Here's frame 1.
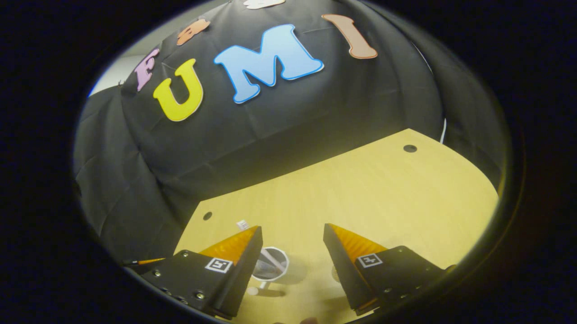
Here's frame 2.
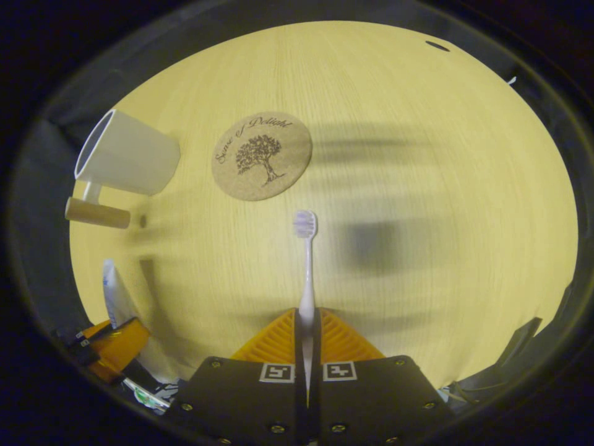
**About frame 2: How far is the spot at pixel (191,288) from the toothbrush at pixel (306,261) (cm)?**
10.0 cm

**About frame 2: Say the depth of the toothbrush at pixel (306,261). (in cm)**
12.8 cm

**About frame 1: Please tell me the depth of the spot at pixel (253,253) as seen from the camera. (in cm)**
10.9 cm

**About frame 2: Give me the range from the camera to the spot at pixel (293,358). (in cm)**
7.7 cm

